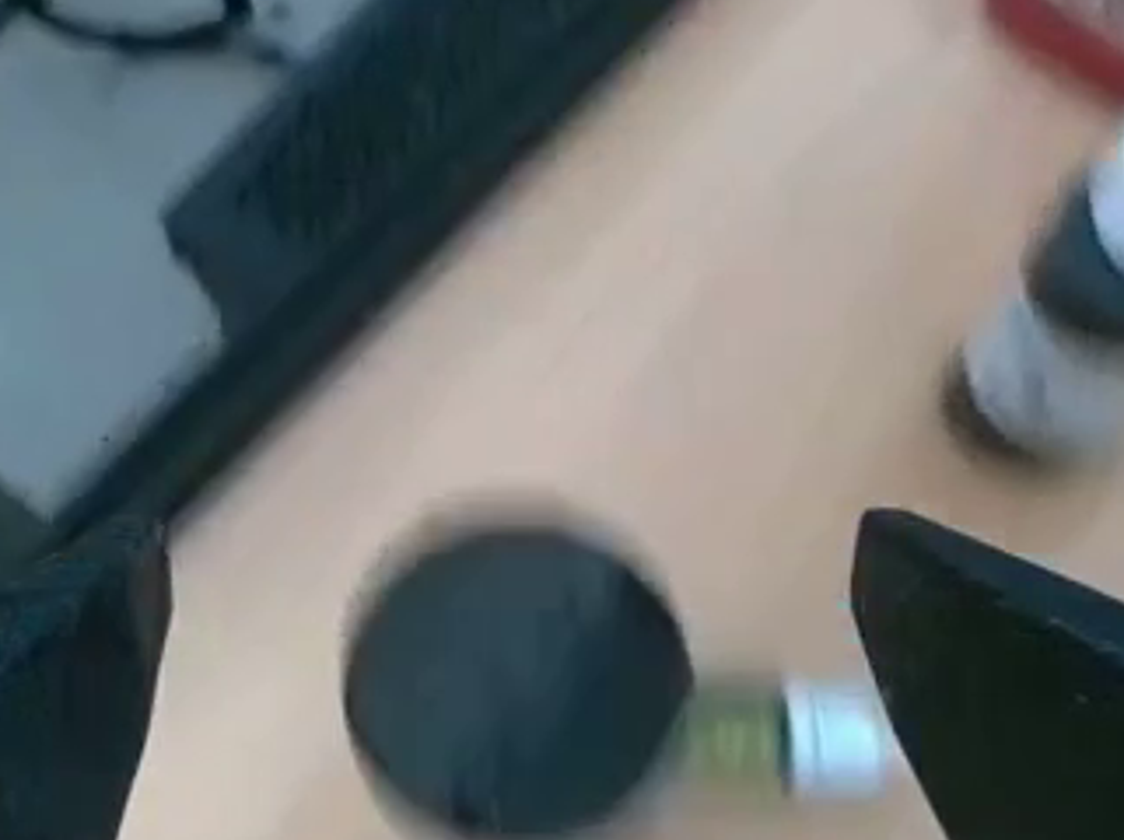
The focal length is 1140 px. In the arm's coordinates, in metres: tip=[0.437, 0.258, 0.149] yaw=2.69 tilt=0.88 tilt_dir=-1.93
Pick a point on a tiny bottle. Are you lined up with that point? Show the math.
Tiny bottle: at (810, 740)
Where the gripper would land if lowered vertically: (515, 656)
Offset right in the picture: about 0.055 m
Offset up in the picture: about 0.006 m (measured parallel to the ground, though from here the point appears below the landing spot)
Picture right, in the arm's axes = (cos(yaw), sin(yaw)) = (cos(2.69), sin(2.69)) = (-0.900, 0.436)
Picture up, in the arm's axes = (-sin(yaw), cos(yaw)) = (-0.436, -0.900)
Move = offset right * picture right + offset up * picture up = 0.055 * (-0.900, 0.436) + 0.006 * (-0.436, -0.900) = (-0.052, 0.019) m
Goal = tip + move = (0.437, 0.258) + (-0.052, 0.019) = (0.385, 0.277) m
Length of the move = sqrt((-0.052)^2 + 0.019^2) = 0.055 m
Lined up (within 0.02 m)? 0.055 >= 0.02, so no
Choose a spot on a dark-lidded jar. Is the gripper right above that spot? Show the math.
Dark-lidded jar: at (512, 687)
Where the gripper would land if lowered vertically: (515, 656)
Offset right in the picture: about 0.000 m
Offset up in the picture: about -0.004 m
Picture right, in the arm's axes = (cos(yaw), sin(yaw)) = (cos(2.69), sin(2.69)) = (-0.900, 0.436)
Picture up, in the arm's axes = (-sin(yaw), cos(yaw)) = (-0.436, -0.900)
Move = offset right * picture right + offset up * picture up = 0.000 * (-0.900, 0.436) + (-0.004) * (-0.436, -0.900) = (0.002, 0.004) m
Goal = tip + move = (0.437, 0.258) + (0.002, 0.004) = (0.439, 0.262) m
Length of the move = sqrt(0.002^2 + 0.004^2) = 0.004 m
Lined up (within 0.02 m)? 0.004 < 0.02, so yes
